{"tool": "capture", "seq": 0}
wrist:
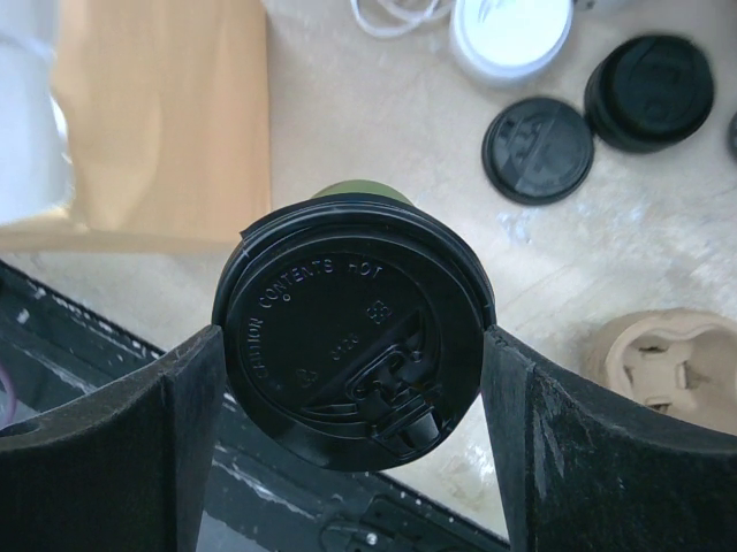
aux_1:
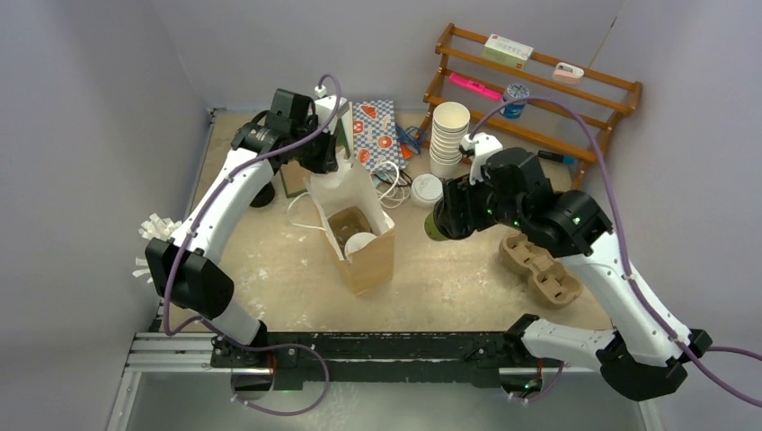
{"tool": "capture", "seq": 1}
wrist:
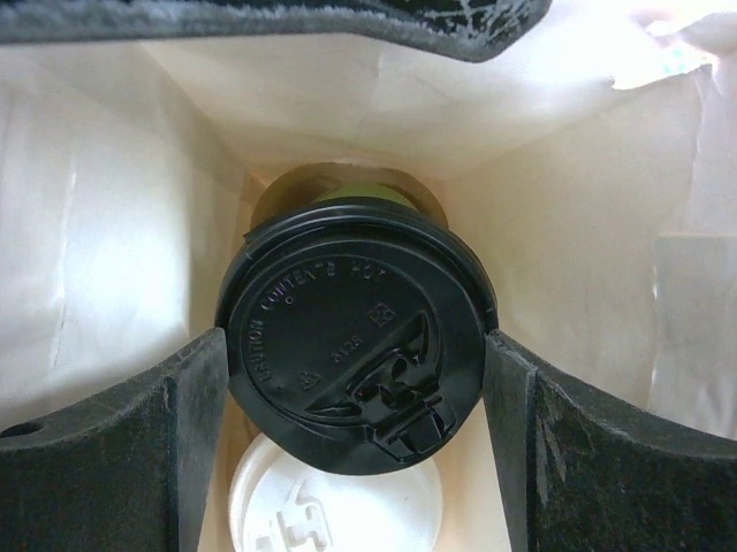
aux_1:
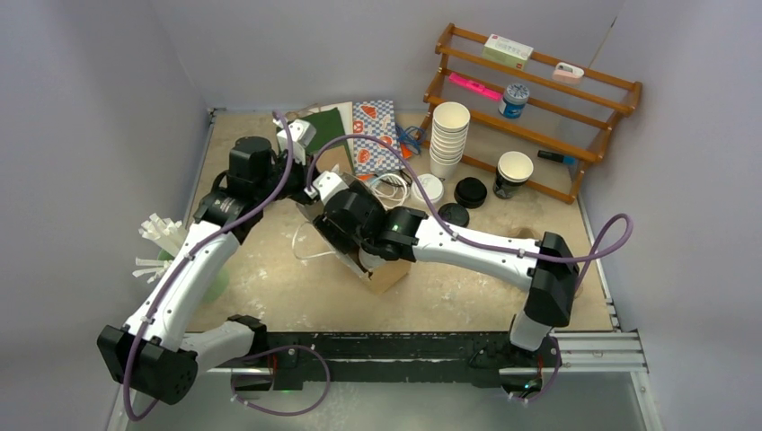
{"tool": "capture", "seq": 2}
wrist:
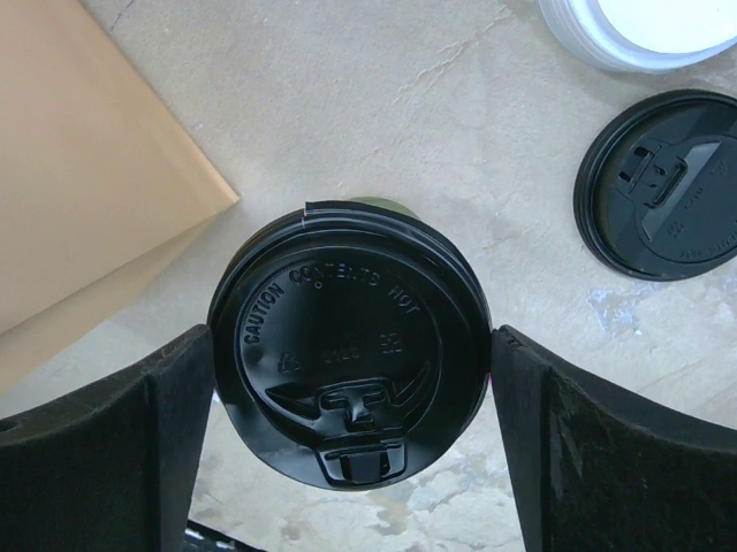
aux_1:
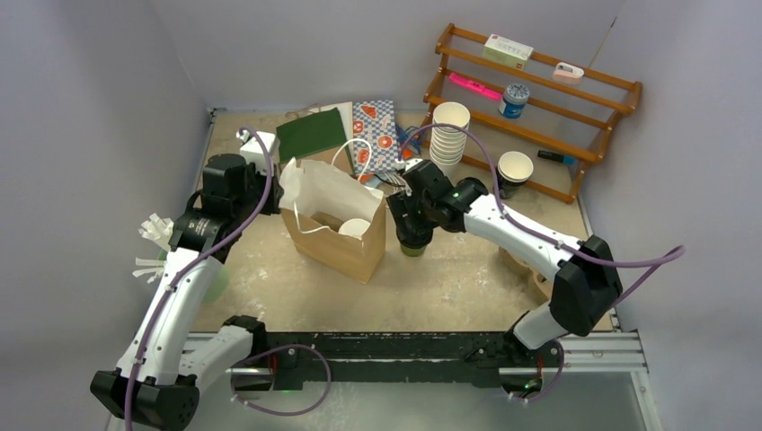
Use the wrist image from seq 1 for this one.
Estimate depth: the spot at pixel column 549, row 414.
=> ~9.2 centimetres.
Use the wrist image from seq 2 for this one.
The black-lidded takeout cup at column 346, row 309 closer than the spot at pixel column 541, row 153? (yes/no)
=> Yes.
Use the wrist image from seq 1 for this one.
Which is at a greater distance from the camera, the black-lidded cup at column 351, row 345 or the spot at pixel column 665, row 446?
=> The black-lidded cup at column 351, row 345.
